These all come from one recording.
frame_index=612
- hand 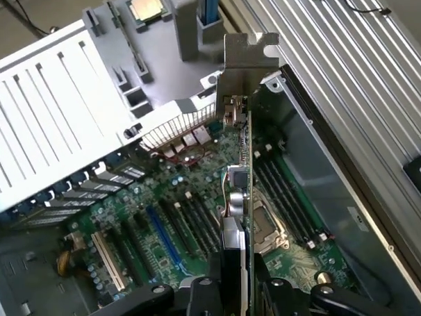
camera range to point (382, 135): 44.1 centimeters.
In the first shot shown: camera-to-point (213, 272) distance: 10.9 centimeters.
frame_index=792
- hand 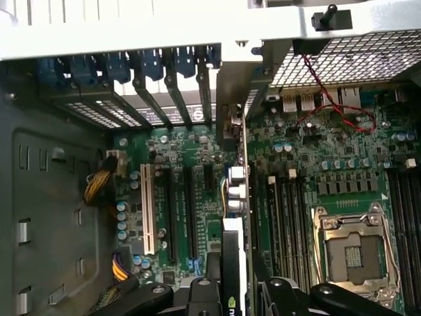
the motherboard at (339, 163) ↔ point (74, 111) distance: 24.2 centimeters.
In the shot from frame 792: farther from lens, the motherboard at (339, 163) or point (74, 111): The motherboard at (339, 163).
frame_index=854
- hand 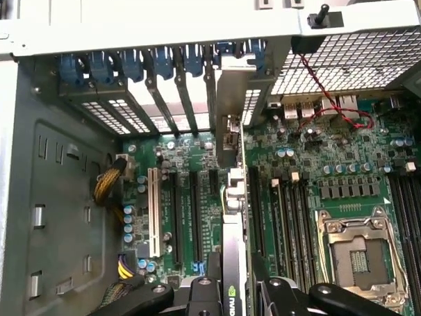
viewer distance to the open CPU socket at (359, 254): 26.4 centimeters.
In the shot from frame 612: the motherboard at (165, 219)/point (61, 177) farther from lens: The motherboard at (165, 219).
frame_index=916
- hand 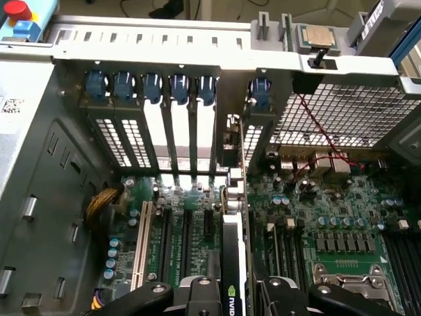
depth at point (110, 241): 26.3 centimeters.
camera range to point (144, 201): 27.0 centimeters.
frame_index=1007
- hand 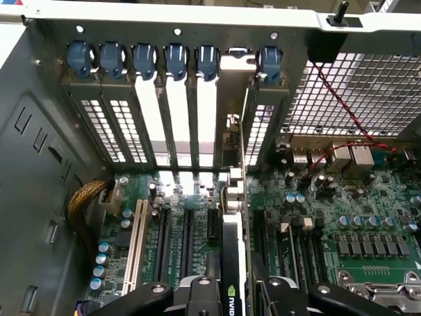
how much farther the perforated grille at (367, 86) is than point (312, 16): 5.1 centimeters.
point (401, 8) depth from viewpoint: 26.2 centimeters.
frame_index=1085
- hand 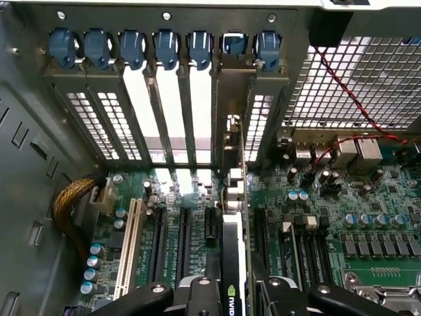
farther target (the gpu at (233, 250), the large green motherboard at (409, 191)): The large green motherboard.
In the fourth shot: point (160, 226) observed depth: 27.3 centimeters.
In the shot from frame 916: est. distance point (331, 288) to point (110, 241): 22.2 centimeters.
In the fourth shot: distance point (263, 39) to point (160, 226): 33.2 centimeters.
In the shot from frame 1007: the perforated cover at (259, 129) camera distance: 21.3 centimeters.
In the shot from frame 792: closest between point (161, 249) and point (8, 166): Point (8, 166).
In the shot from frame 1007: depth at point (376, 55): 17.7 centimeters.
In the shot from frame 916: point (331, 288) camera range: 9.3 centimeters.
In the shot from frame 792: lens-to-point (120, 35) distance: 13.4 centimeters.
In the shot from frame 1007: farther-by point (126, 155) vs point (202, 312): 16.1 centimeters.
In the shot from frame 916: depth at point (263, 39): 43.3 centimeters.
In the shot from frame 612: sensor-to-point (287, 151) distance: 39.4 centimeters.
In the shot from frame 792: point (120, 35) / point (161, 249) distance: 20.3 centimeters.
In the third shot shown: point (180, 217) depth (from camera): 27.7 centimeters.
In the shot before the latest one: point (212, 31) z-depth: 15.7 centimeters.
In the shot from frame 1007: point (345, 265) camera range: 22.4 centimeters.
